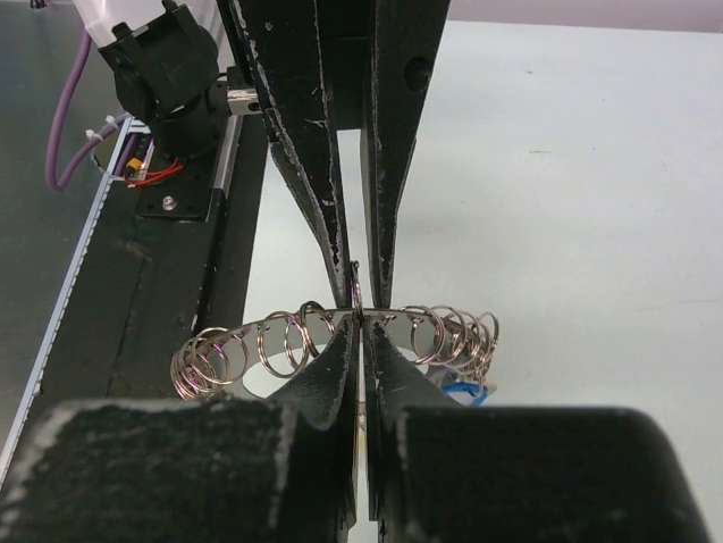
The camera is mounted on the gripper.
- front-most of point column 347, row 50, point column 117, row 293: point column 347, row 50
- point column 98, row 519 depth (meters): 0.030
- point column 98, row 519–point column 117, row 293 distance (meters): 0.433
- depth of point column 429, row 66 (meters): 0.130
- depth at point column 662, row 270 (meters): 0.442
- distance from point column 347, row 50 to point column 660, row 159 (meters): 0.522
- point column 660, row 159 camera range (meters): 0.514
